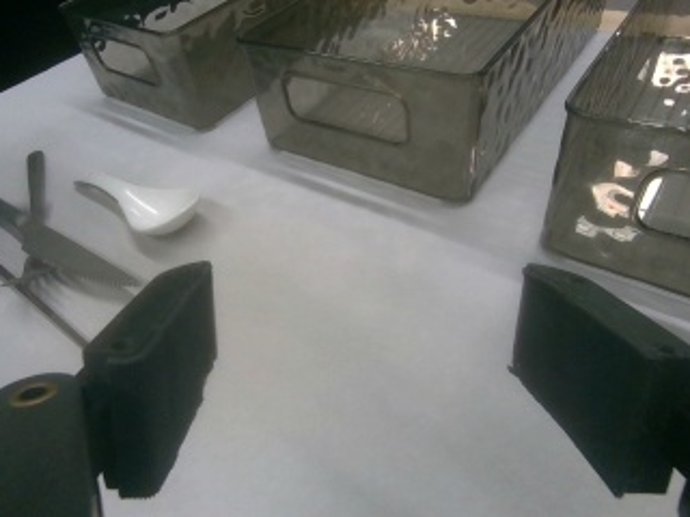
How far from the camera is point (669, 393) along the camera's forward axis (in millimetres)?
69

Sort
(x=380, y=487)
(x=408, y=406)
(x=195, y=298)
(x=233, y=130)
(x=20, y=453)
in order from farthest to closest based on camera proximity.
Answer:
1. (x=233, y=130)
2. (x=408, y=406)
3. (x=380, y=487)
4. (x=195, y=298)
5. (x=20, y=453)

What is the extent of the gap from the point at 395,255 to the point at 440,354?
0.062 m

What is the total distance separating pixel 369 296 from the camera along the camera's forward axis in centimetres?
22.9

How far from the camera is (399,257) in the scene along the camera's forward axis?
0.244 meters

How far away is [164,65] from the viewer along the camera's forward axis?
32.3 cm

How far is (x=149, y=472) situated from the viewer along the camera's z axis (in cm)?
6.6

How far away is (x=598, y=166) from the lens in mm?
190

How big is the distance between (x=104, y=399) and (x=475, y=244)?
0.209 m

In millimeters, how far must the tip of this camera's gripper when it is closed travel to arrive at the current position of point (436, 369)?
101

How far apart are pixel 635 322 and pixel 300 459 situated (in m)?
0.137

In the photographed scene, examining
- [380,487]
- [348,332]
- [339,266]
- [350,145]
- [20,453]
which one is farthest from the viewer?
[350,145]

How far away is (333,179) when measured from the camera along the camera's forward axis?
295 mm

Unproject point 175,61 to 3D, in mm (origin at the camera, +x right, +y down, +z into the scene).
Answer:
(-117, -136, 316)

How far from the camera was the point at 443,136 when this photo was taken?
238 mm

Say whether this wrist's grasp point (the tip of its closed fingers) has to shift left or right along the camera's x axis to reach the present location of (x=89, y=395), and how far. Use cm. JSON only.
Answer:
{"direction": "left", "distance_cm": 3.8}

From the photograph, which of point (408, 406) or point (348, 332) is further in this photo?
point (348, 332)

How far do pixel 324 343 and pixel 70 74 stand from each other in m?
0.438

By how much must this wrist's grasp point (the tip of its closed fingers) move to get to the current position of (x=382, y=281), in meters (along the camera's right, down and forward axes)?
(0.015, 0.005, 0.122)

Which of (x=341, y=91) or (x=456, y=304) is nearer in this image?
(x=456, y=304)

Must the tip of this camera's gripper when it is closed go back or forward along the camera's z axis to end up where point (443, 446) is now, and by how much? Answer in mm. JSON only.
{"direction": "forward", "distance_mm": 64}

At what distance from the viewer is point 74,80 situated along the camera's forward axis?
1.493ft

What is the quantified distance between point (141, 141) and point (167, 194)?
101mm

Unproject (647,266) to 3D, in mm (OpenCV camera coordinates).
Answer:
(131, 3, 208)

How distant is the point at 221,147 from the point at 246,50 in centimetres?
8.2

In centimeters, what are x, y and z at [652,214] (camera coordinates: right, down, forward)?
(14.5, -2.1, 22.7)

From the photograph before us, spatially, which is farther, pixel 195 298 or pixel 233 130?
pixel 233 130
